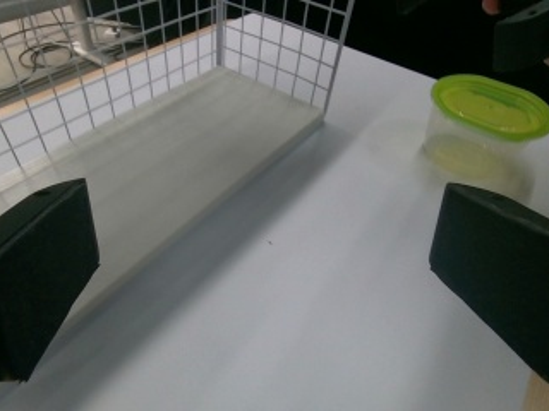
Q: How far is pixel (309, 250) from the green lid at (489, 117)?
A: 8.0 in.
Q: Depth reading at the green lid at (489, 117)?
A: 13.6 in.
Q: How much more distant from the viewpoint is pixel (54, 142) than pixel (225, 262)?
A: 2.4 in.
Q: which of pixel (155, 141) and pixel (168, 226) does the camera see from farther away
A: Pixel (155, 141).
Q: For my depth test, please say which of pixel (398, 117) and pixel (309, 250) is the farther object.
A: Pixel (398, 117).
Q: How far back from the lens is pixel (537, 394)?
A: 9.6 in.
